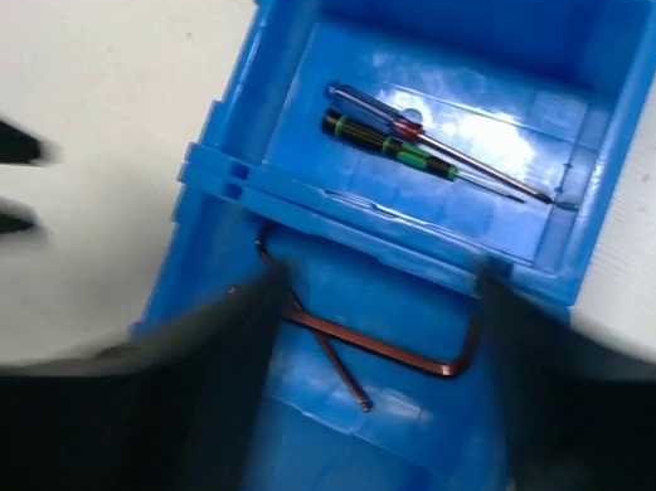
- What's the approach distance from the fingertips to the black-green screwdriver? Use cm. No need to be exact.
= 18
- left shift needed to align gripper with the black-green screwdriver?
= yes
